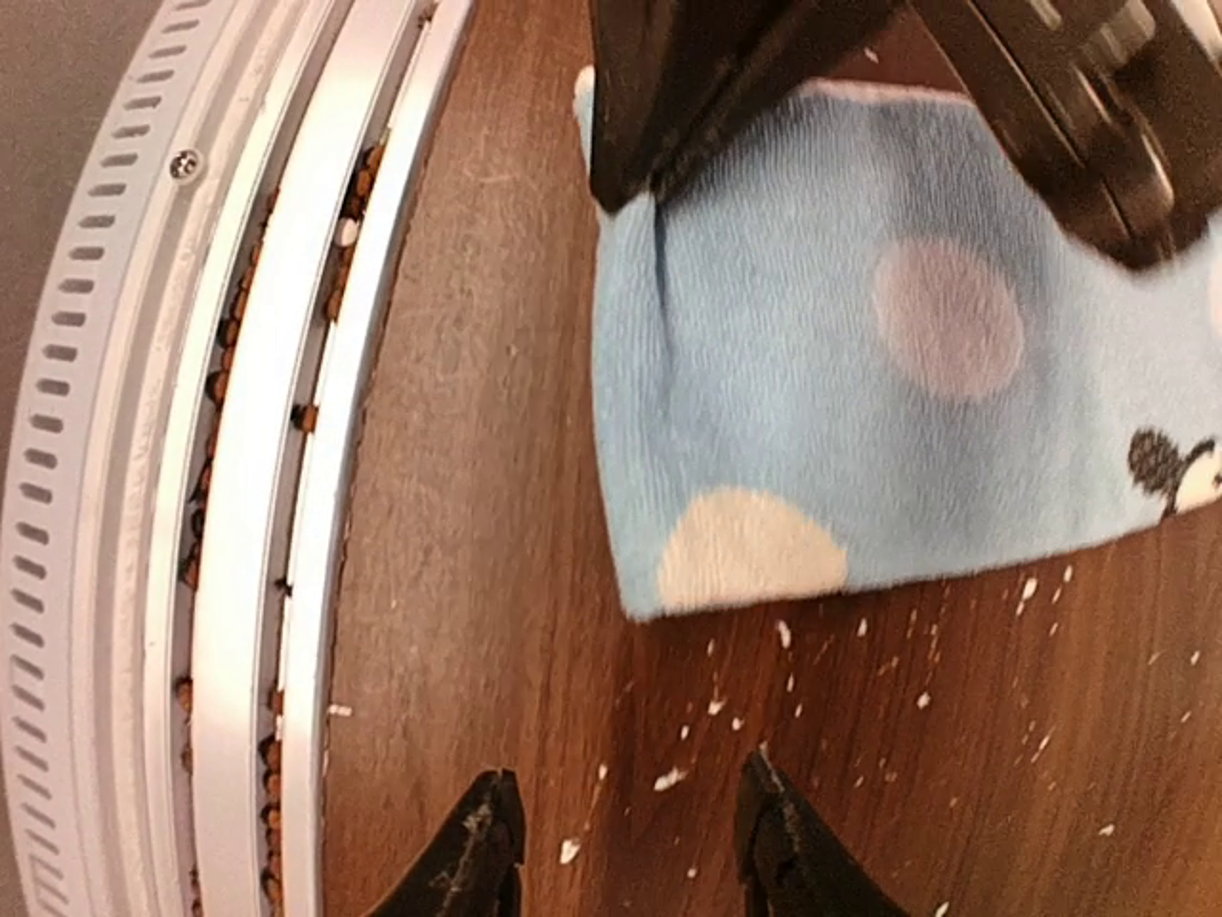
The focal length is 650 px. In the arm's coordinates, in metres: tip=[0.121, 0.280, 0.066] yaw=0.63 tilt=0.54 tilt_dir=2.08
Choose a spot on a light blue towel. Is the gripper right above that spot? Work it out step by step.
Light blue towel: at (871, 381)
Going straight down, the gripper lands at: (614, 710)
Offset right in the image ≈ 0.064 m
Offset up in the image ≈ 0.077 m
Image right, in the arm's axes = (cos(yaw), sin(yaw)) = (cos(0.63), sin(0.63)) = (0.808, 0.589)
Image up, in the arm's axes = (-sin(yaw), cos(yaw)) = (-0.589, 0.808)
Move = offset right × image right + offset up × image up = 0.064 × (0.808, 0.589) + 0.077 × (-0.589, 0.808) = (0.006, 0.100) m
Target = tip + move = (0.121, 0.280) + (0.006, 0.100) = (0.127, 0.380) m
Distance to move = √(0.006² + 0.100²) = 0.100 m
Lined up (within 0.02 m)? 0.100 ≥ 0.02, so no
